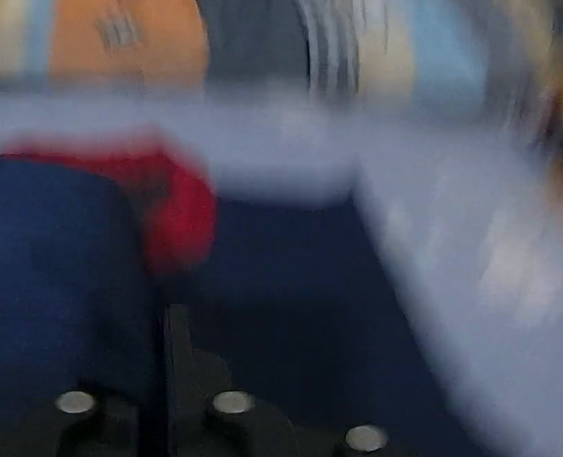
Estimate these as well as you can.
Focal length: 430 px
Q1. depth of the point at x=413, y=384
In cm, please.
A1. Roughly 26.0 cm.

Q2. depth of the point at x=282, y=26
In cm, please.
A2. Roughly 42.5 cm.

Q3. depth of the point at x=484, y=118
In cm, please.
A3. Roughly 60.2 cm.

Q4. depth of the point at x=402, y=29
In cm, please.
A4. Roughly 49.1 cm.

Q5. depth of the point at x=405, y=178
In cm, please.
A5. Roughly 42.9 cm.

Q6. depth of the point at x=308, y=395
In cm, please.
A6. Roughly 24.1 cm.

